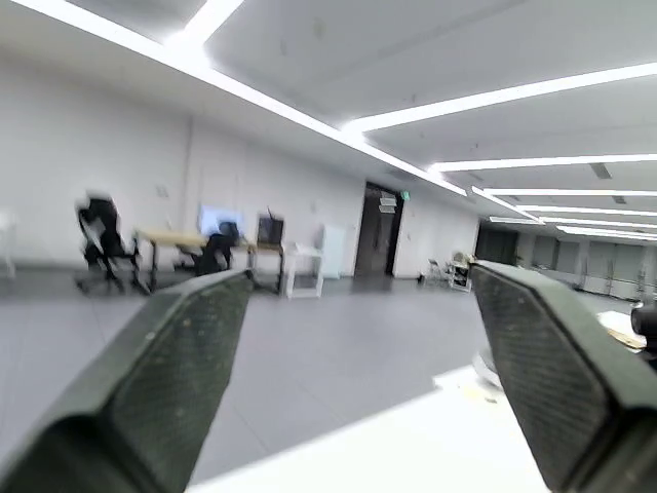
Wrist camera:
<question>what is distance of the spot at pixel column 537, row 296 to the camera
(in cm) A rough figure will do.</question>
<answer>7</answer>
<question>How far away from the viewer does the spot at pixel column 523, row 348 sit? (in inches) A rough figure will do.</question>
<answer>3</answer>
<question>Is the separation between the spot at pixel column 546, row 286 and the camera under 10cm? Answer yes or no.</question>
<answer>yes</answer>
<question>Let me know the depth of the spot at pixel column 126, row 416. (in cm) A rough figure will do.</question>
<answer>5</answer>
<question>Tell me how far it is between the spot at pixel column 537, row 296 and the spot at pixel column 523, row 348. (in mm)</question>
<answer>13</answer>
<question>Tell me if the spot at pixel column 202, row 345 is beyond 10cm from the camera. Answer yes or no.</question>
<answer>no</answer>
